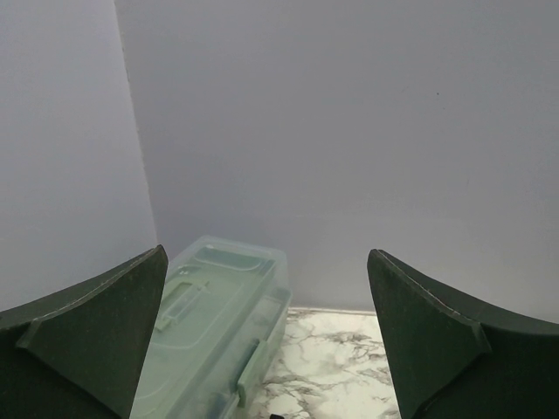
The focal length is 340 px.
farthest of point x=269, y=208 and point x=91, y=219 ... Point x=269, y=208.
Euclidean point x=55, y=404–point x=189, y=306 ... 45.0 centimeters.
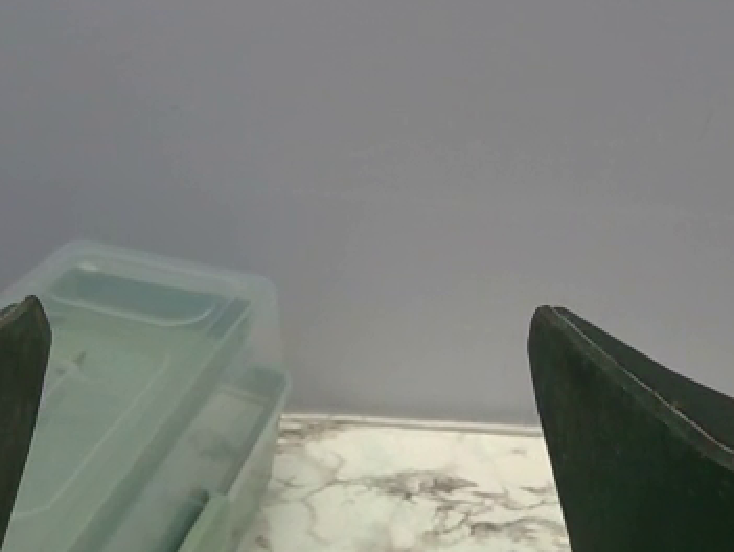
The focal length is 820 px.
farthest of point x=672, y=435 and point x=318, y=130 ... Point x=318, y=130.
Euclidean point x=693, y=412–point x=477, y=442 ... 73.8 centimeters.
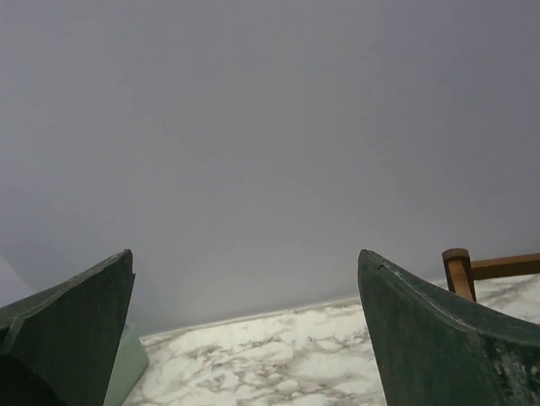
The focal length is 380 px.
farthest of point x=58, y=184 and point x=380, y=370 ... Point x=58, y=184.
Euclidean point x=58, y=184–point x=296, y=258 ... 54.0 centimeters.
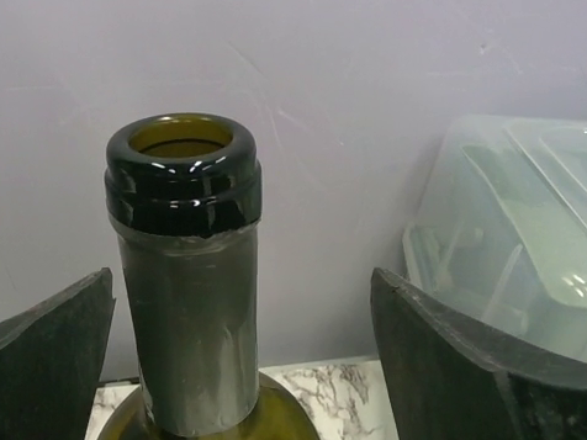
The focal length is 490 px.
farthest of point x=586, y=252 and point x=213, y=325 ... Point x=586, y=252.
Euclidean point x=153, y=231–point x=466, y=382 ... 5.8 centimeters.
